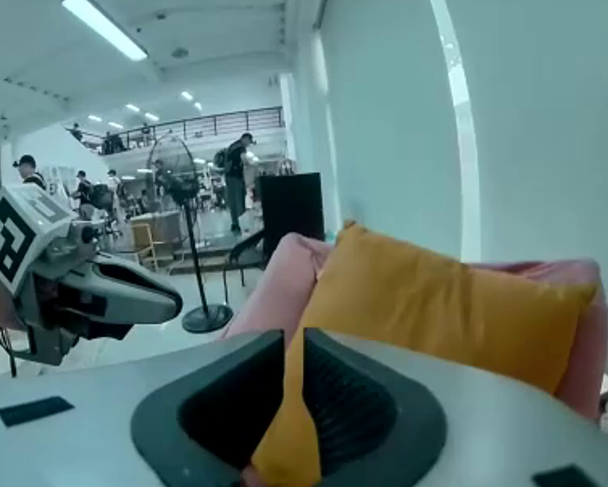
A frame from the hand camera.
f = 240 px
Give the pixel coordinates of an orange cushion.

column 452, row 297

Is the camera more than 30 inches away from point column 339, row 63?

Yep

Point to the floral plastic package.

Not in this picture

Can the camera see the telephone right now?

Nope

